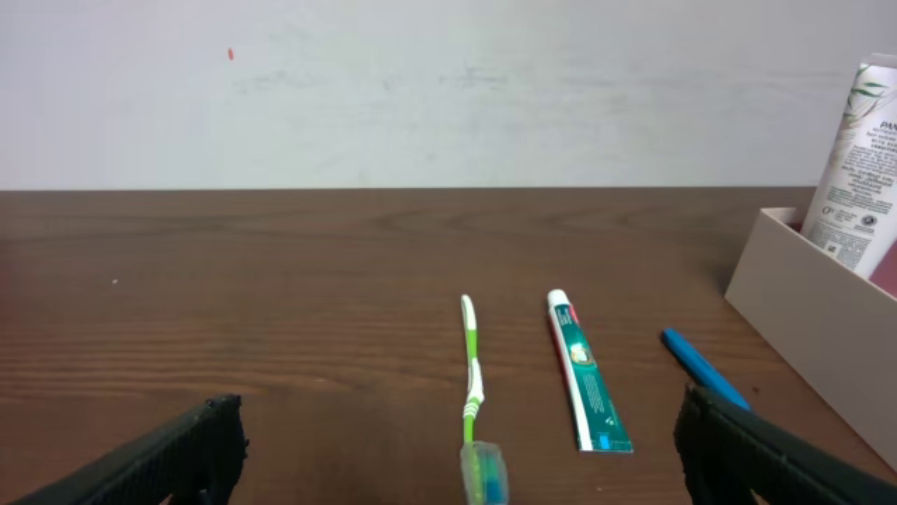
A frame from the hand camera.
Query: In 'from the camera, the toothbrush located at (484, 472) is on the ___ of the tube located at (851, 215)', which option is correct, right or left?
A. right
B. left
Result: B
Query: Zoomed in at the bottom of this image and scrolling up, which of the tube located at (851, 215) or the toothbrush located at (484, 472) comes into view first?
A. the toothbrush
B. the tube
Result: A
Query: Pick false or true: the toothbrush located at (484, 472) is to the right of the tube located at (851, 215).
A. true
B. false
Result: B
